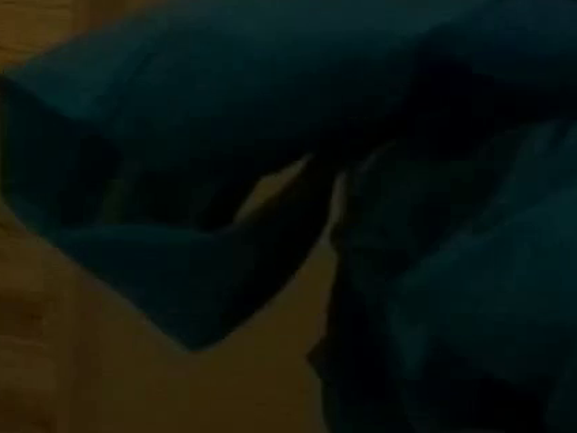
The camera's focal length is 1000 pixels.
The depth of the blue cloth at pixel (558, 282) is 0.129 m.
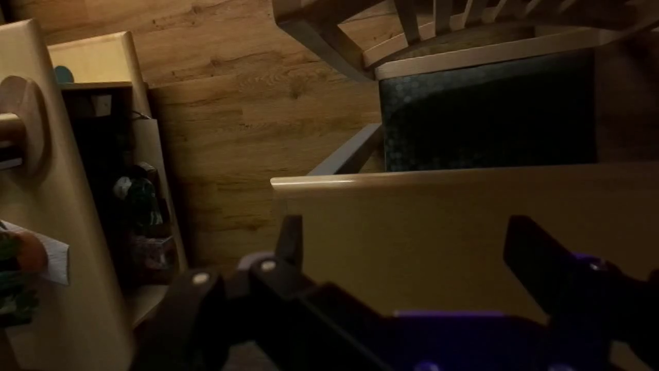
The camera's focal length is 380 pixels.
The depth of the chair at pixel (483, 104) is 0.697 m.
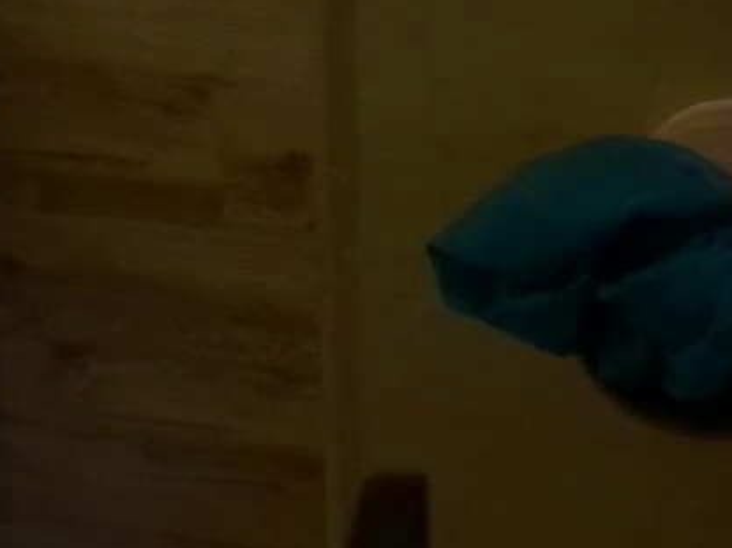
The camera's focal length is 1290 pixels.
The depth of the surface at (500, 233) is 0.448 m.
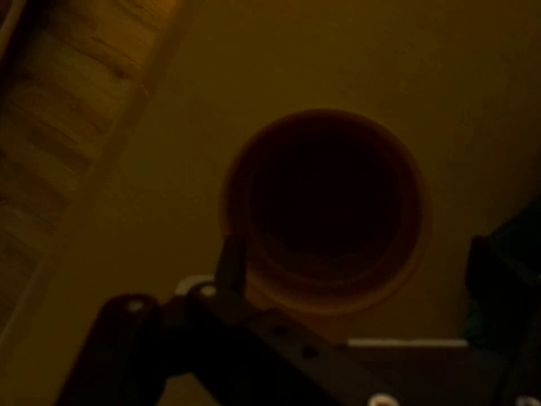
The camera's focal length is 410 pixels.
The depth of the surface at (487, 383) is 0.083 m.
